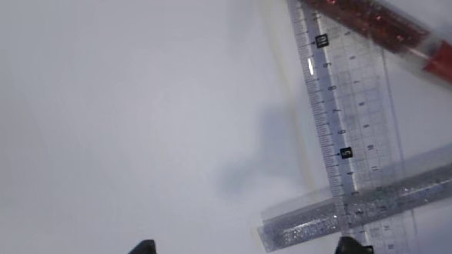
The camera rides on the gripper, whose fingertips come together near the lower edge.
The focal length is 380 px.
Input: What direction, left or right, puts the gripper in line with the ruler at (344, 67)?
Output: Right
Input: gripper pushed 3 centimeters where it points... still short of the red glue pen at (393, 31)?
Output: Yes
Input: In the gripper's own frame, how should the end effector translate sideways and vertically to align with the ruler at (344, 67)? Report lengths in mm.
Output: Right by 44 millimeters; up by 46 millimeters
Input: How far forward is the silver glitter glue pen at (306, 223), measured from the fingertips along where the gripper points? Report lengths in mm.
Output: Around 59 millimeters
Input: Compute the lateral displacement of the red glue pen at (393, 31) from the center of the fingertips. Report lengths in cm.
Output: Right by 6.3 centimeters
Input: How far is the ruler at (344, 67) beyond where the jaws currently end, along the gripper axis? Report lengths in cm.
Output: Around 6.5 centimeters
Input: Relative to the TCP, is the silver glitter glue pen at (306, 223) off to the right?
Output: Yes
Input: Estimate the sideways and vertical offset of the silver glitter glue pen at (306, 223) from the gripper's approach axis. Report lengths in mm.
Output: Right by 32 millimeters; down by 29 millimeters
